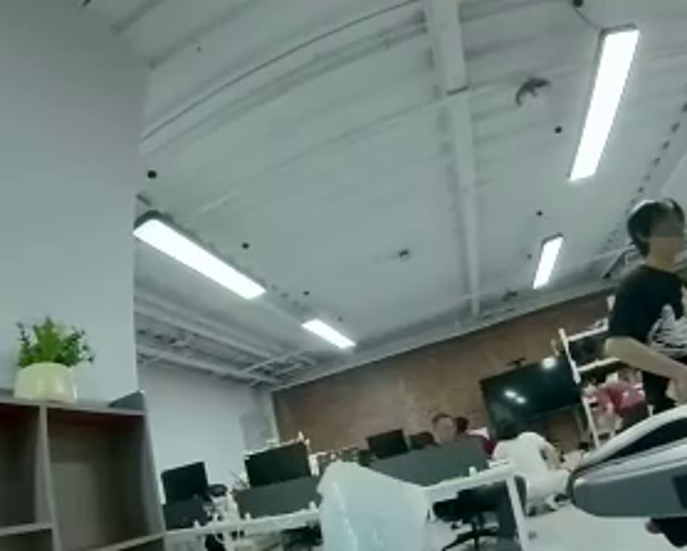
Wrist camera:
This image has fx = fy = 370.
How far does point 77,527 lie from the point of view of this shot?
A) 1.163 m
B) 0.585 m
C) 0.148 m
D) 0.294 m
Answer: B
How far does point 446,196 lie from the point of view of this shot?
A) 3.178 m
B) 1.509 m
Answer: A
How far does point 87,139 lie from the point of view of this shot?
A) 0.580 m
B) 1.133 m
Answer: B
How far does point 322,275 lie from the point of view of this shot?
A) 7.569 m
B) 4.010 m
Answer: B
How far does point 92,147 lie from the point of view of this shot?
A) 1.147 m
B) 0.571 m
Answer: A
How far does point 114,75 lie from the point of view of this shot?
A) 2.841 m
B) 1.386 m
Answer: B
